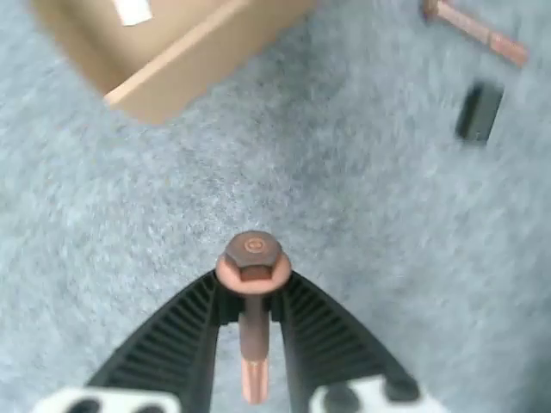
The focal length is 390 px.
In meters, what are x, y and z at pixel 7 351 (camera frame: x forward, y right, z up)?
(0.289, -0.199, -0.108)

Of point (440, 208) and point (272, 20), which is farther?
point (440, 208)

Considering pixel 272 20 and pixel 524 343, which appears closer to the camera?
pixel 272 20

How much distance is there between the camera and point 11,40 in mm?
284

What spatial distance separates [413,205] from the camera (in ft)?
0.87

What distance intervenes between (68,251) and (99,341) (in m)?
0.07

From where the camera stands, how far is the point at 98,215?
0.28m

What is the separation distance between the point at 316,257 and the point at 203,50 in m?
0.15

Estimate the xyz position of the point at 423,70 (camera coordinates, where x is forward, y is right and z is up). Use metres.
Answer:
(0.259, 0.099, 0.090)

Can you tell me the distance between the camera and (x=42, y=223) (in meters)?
0.28

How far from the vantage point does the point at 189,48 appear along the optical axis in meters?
0.21

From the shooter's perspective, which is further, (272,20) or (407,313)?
(407,313)

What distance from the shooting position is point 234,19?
0.679 feet

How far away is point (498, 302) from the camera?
262 millimetres

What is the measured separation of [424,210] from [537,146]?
8.3cm

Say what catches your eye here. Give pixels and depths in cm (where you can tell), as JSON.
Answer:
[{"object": "copper bolt", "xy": [251, 321]}, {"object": "cardboard box", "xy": [176, 53], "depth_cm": 20.4}]

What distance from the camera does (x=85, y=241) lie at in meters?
0.28

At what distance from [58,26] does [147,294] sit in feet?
0.60
